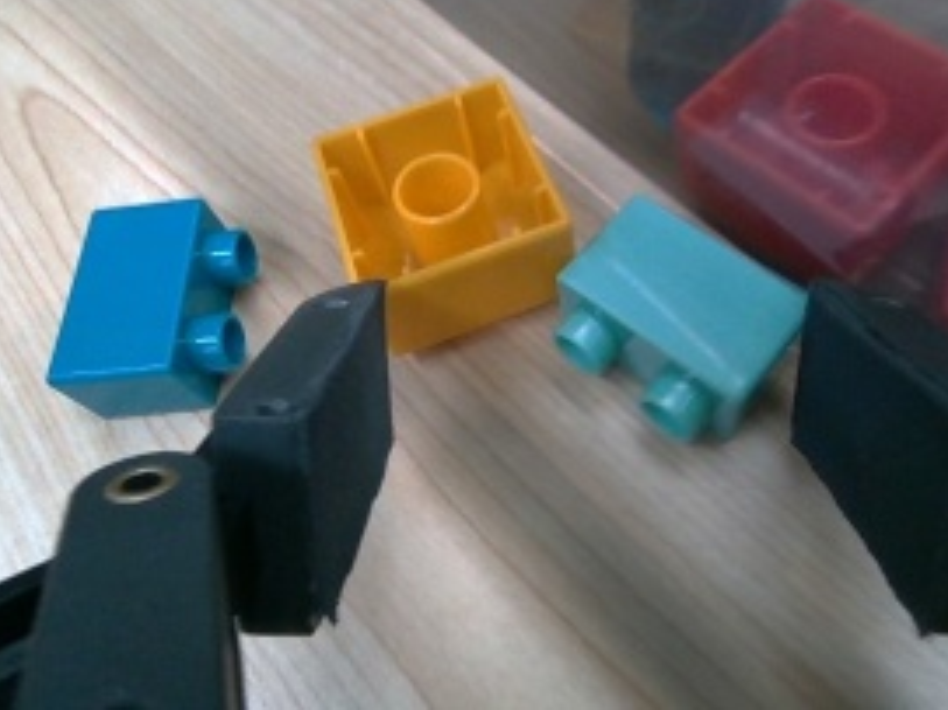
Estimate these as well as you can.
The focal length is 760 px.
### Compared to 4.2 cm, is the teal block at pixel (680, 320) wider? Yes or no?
no

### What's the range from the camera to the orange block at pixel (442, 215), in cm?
11.9 cm

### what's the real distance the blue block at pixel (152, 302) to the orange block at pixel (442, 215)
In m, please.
0.046 m

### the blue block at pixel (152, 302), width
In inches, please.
1.0 in

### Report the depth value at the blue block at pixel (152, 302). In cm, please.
11.5 cm

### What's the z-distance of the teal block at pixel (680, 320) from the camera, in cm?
10.4 cm

